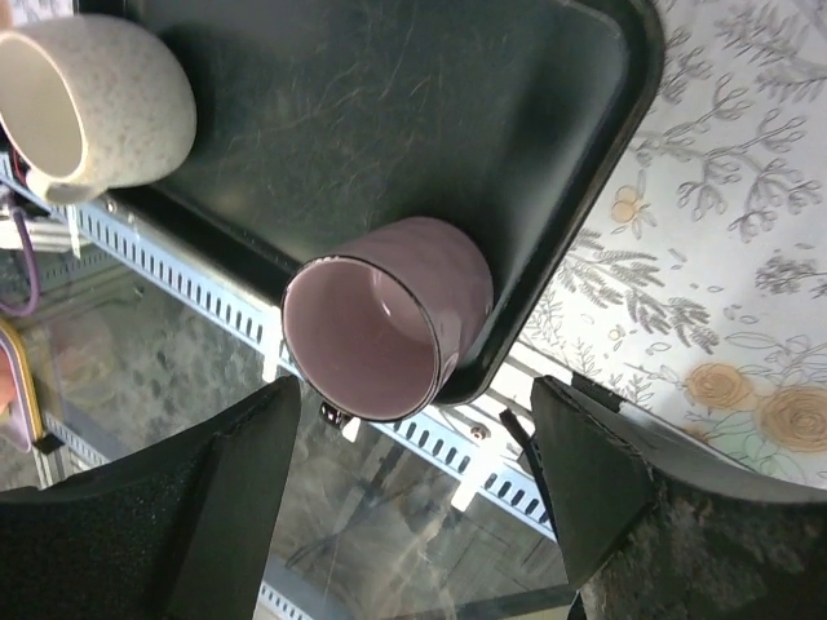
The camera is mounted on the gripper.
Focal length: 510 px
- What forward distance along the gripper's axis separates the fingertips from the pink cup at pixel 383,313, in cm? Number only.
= 12.4
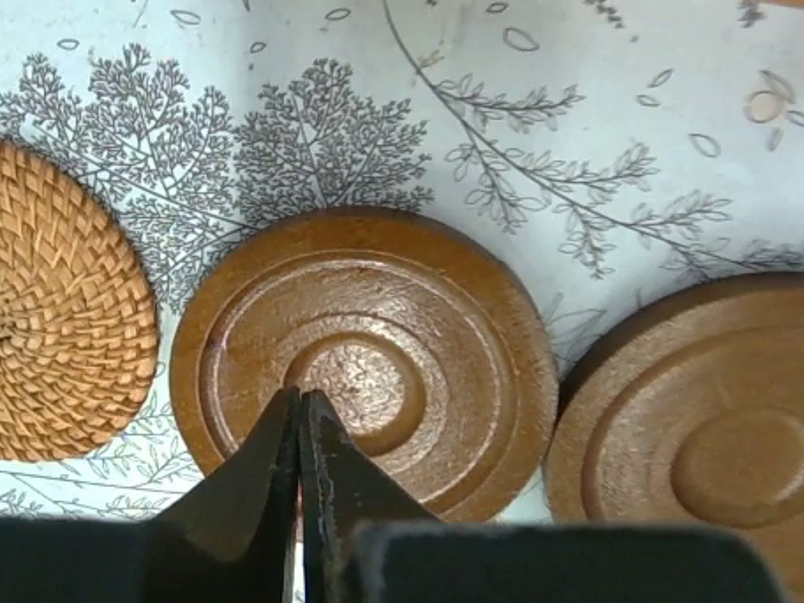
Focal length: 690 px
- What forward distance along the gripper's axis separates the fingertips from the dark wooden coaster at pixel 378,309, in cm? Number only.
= 3.9
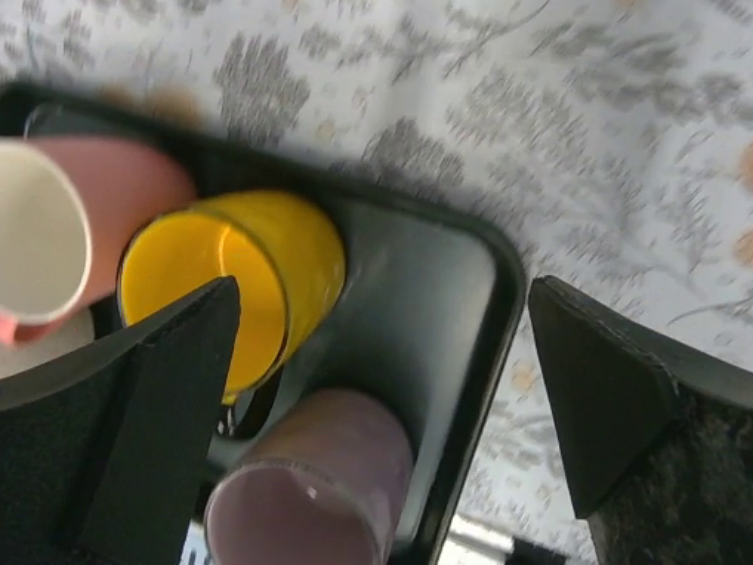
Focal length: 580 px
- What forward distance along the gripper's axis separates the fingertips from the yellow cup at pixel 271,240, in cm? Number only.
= 7.2
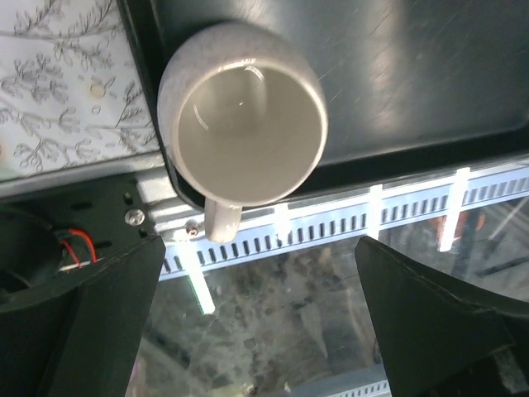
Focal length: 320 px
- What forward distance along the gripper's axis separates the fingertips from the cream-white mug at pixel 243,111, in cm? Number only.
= 11.5
